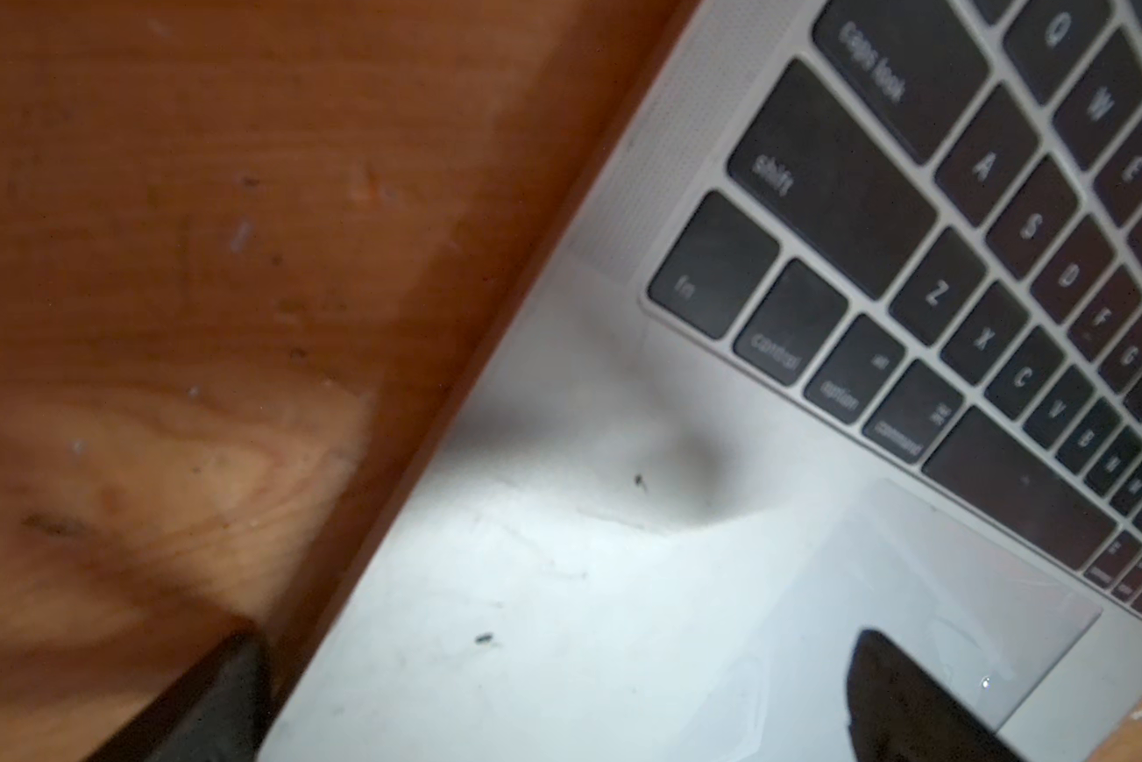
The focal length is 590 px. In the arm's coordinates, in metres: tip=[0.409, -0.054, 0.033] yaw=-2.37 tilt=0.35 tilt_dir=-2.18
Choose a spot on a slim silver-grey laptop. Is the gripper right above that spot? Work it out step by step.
Slim silver-grey laptop: pixel (934, 359)
Spot straight below the gripper: (535, 626)
Offset right in the picture ≈ 0.077 m
Offset up in the picture ≈ 0.036 m
Picture right, in the arm's axes = (cos(yaw), sin(yaw)) = (cos(-2.37), sin(-2.37)) = (-0.717, -0.697)
Picture up, in the arm's axes = (-sin(yaw), cos(yaw)) = (0.697, -0.717)
Move = offset right · picture right + offset up · picture up = 0.077 · (-0.717, -0.697) + 0.036 · (0.697, -0.717) = (-0.030, -0.079) m
Target = tip + move = (0.409, -0.054) + (-0.030, -0.079) = (0.379, -0.133) m
Distance to move = √((-0.030)² + (-0.079)²) = 0.085 m
Lined up (within 0.02 m)? 0.085 ≥ 0.02, so no
